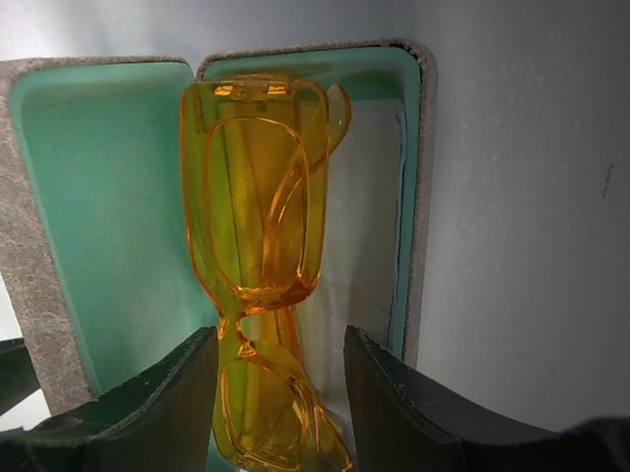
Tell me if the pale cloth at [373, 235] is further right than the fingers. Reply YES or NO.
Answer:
YES
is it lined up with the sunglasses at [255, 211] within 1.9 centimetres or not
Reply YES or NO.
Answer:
NO
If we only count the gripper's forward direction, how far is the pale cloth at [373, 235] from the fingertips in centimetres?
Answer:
about 2.0 centimetres
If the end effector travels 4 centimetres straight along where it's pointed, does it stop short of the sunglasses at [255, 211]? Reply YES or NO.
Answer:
NO
